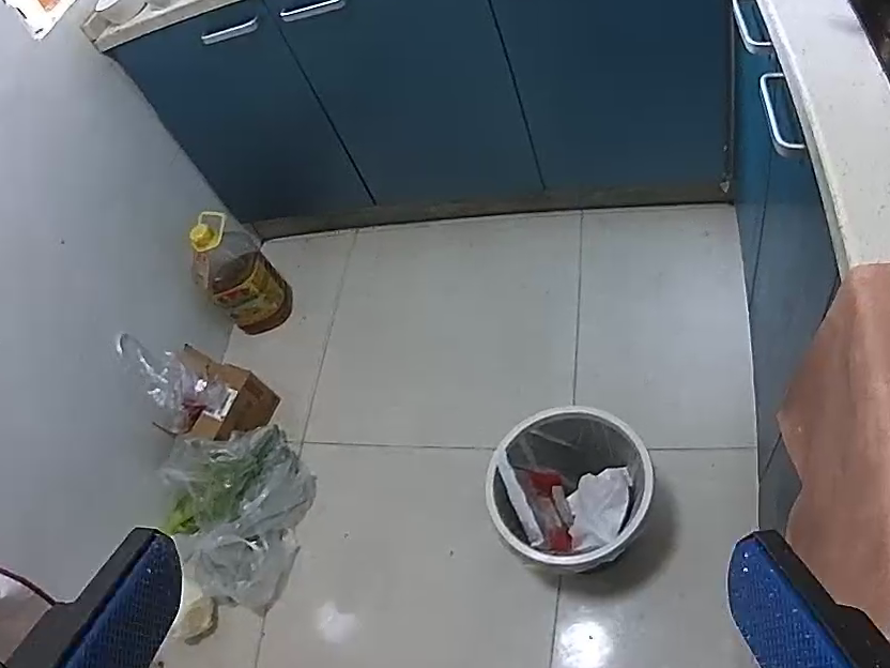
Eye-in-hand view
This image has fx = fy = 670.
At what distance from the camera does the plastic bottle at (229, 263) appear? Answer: It's about 1.44 metres away.
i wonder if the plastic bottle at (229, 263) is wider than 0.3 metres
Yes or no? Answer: no
